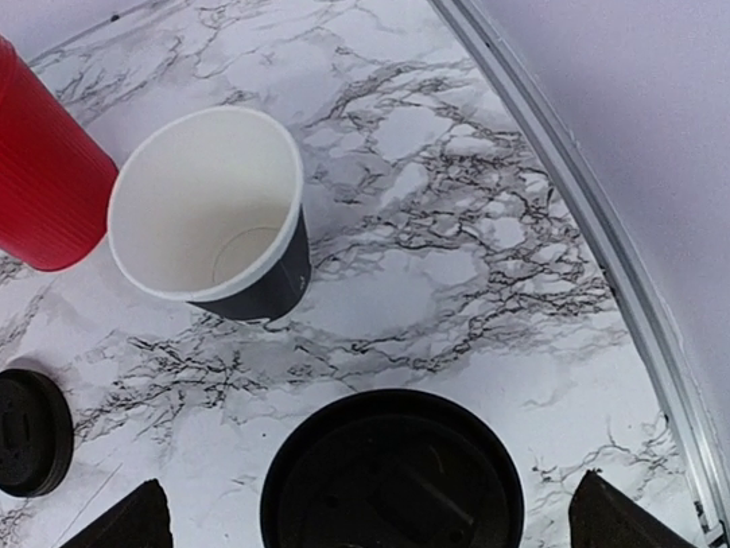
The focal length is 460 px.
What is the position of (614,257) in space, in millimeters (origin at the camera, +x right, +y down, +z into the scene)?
(168, -11, 282)

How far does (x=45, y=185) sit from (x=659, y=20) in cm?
38.6

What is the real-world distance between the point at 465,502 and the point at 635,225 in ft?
0.92

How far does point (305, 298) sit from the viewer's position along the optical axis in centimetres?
27.7

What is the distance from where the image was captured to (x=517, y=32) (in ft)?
1.21

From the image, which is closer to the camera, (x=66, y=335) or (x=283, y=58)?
(x=66, y=335)

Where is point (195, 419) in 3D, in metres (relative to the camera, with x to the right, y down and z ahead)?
(-0.101, 0.086, 0.256)

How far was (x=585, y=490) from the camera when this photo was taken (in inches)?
3.43

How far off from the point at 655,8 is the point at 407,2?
0.710 ft

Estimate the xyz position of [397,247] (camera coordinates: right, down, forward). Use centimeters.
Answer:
(2.0, -1.7, 28.6)

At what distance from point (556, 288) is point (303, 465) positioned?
20.0cm

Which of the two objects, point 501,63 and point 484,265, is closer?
point 484,265

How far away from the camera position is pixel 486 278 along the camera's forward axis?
10.90 inches

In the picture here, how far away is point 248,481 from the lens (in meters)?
0.24

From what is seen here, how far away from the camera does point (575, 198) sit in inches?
11.80

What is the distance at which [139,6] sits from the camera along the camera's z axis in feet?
1.33

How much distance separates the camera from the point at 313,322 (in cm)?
27.2

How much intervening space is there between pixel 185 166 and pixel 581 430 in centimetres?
26.1

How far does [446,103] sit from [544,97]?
0.327ft

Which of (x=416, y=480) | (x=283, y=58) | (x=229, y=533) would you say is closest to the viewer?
(x=416, y=480)

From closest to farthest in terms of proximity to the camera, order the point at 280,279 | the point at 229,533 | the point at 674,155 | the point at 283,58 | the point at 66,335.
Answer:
1. the point at 280,279
2. the point at 229,533
3. the point at 674,155
4. the point at 66,335
5. the point at 283,58

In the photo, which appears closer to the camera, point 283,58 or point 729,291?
point 729,291

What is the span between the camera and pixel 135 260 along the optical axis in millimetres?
181
